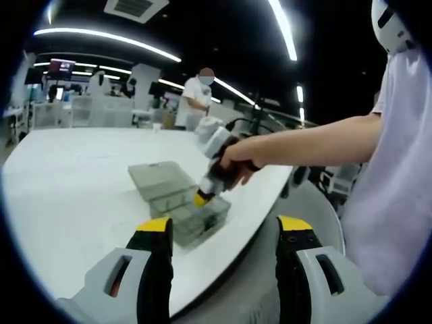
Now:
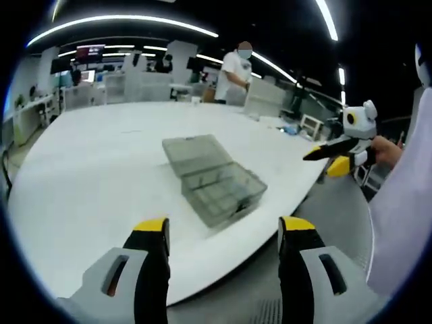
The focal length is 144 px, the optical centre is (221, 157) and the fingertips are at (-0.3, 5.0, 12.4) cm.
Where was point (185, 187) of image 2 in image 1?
[154, 210]
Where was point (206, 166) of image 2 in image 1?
[171, 190]
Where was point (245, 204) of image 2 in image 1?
[212, 223]
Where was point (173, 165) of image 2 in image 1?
[140, 190]
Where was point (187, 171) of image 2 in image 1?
[154, 196]
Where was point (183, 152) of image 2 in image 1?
[149, 178]
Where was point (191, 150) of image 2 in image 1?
[155, 176]
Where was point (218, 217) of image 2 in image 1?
[188, 236]
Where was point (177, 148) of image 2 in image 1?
[142, 175]
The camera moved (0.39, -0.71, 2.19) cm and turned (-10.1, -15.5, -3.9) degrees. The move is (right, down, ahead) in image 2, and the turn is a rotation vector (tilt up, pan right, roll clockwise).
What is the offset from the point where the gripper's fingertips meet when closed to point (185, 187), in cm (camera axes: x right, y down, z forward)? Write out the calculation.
Same point in image 1: (154, 210)
Lens distortion: too large to triangulate
Depth: about 27.6 cm
Right of the camera: about -7.0 cm
Down from the camera: about 5.9 cm
From the fingertips = (right, down, depth) - fingertips = (-7.0, 5.9, 27.6) - (-0.3, 5.0, 12.4) = (-6.7, 0.9, 15.2) cm
If I closed now, would that point be between the fingertips? no
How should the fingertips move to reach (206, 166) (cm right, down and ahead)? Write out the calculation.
Same point in image 1: (171, 190)
Lens distortion: small
Corrected for the turn = (171, 190) rotated by (10.1, 15.5, 3.9) degrees = (211, 161)
Disparity in x = 211 - 206 = 5 px, too small to triangulate
Depth: about 35.2 cm
Right of the camera = (x - centre x) * depth / focal length = (206 - 221) * 35.2 / 144 = -3.7 cm
Down from the camera = (y - centre y) * depth / focal length = (166 - 157) * 35.2 / 144 = 2.2 cm
From the fingertips = (right, down, depth) - fingertips = (-3.7, 2.2, 35.2) - (-0.3, 5.0, 12.4) = (-3.4, -2.8, 22.8) cm
If I closed now, would that point be between the fingertips? no
